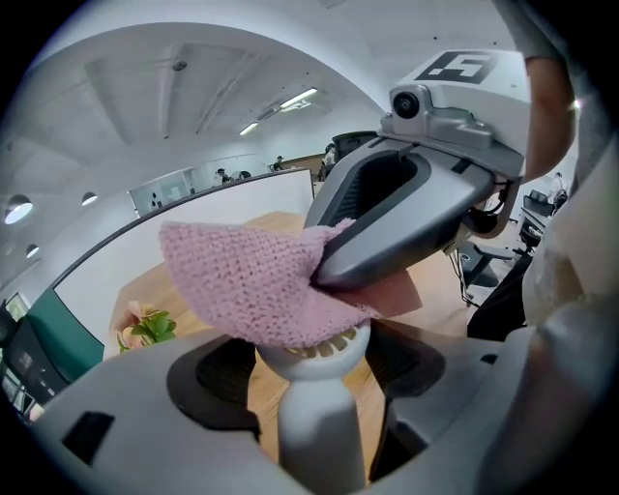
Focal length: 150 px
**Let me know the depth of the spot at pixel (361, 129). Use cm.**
322.7 cm.

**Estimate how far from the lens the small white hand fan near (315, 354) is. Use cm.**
5.6 cm.

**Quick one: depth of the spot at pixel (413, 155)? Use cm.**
8.3 cm.

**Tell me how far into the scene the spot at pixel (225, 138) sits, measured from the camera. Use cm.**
439.1 cm.

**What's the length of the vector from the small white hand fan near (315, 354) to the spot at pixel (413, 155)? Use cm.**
14.2 cm.

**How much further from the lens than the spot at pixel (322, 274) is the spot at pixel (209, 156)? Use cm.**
425.3 cm.

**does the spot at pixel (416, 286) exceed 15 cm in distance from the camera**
Yes.

